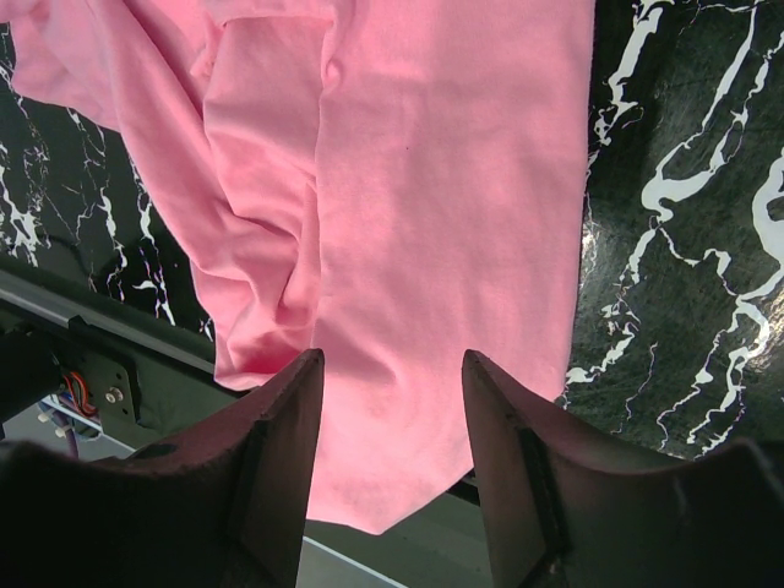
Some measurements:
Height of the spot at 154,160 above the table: 0.034 m
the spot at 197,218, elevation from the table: 0.025 m
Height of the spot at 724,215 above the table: 0.000 m
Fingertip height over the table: 0.109 m
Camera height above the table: 0.224 m
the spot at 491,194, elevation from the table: 0.023 m
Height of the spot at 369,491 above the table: 0.050 m
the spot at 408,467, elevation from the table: 0.042 m
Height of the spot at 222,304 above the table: 0.020 m
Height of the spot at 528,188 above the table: 0.021 m
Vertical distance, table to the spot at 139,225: 0.000 m
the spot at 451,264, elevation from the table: 0.035 m
